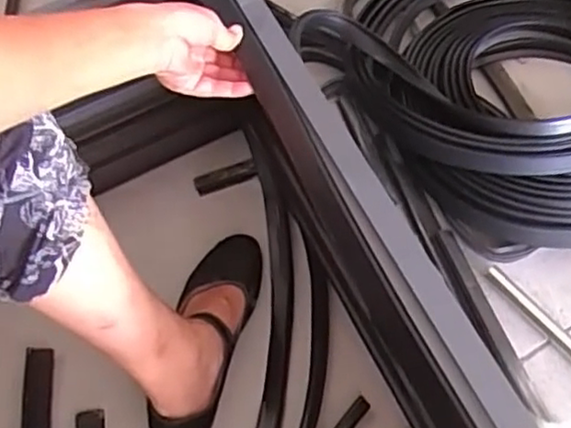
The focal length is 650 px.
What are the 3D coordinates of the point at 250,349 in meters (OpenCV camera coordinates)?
(-0.040, 0.167, 0.851)

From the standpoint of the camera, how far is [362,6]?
1042 mm

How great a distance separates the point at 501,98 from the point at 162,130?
1.644 feet

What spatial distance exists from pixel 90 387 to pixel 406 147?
485mm

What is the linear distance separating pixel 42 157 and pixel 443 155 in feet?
1.509

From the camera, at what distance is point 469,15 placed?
931 mm

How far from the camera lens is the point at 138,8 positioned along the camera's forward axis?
0.553 meters

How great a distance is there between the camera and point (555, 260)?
30.57 inches

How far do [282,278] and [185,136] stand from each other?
27.8 centimetres

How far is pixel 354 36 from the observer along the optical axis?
0.940 m

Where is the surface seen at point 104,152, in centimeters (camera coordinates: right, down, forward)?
(-25.7, -9.2, 99.5)

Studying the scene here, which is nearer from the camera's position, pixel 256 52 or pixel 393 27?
pixel 256 52

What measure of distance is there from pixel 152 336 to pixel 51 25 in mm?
304

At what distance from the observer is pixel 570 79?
915 millimetres

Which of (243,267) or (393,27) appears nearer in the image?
(243,267)

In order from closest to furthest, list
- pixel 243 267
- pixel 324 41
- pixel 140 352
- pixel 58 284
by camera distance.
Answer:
pixel 58 284 < pixel 140 352 < pixel 243 267 < pixel 324 41

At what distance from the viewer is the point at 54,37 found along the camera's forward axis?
500 millimetres

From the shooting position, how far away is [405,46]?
0.964 metres

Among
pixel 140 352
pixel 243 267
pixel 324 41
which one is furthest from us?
pixel 324 41

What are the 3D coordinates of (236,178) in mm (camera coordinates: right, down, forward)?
(-65, -52, 943)

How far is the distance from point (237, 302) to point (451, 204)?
0.288 metres

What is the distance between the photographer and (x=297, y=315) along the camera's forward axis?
0.824m

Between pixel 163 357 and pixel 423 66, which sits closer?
pixel 163 357
